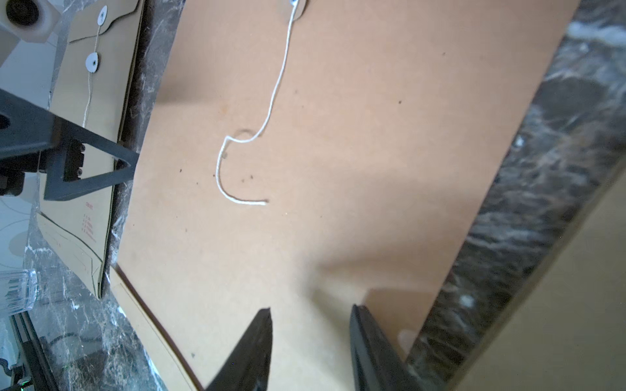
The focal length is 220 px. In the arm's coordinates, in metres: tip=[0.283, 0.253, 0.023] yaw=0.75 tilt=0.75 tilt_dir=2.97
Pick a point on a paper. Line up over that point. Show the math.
Paper: pixel (411, 80)
Going straight down, the gripper lands at: (325, 309)
Gap right in the picture: about 0.042 m
Gap up in the picture: about 0.095 m
Picture right, in the arm's axes = (cos(yaw), sin(yaw)) = (cos(0.75), sin(0.75)) = (0.732, 0.682)
Picture up, in the arm's axes = (-sin(yaw), cos(yaw)) = (-0.682, 0.732)
Move = gap right * picture right + gap up * picture up = 0.042 * (0.732, 0.682) + 0.095 * (-0.682, 0.732) = (-0.034, 0.098) m
New position = tip + move = (0.283, 0.253) + (-0.034, 0.098) = (0.249, 0.351) m
Distance to move = sqrt((-0.034)^2 + 0.098^2) = 0.104 m
Already lined up (within 0.02 m)? 0.104 >= 0.02, so no
